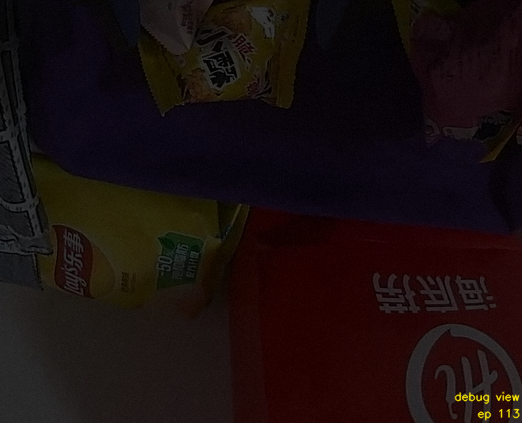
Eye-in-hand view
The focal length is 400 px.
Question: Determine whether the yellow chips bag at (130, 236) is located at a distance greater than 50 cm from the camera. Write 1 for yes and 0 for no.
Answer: 0

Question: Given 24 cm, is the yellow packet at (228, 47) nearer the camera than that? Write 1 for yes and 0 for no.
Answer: 1

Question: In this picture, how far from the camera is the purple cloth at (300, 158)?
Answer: Roughly 24.3 cm.

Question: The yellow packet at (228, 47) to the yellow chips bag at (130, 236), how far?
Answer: Roughly 13.6 cm.

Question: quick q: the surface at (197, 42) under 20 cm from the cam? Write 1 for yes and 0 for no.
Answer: 1

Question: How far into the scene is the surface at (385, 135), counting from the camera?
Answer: Roughly 24.1 cm.

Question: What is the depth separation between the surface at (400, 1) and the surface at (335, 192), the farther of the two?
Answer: Roughly 7.0 cm.

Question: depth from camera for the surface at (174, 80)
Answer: Roughly 15.6 cm.

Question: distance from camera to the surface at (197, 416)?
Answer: Roughly 25.9 cm.

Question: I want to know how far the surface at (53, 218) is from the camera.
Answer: Roughly 23.6 cm.

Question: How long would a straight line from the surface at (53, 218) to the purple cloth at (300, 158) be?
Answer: Roughly 16.2 cm.

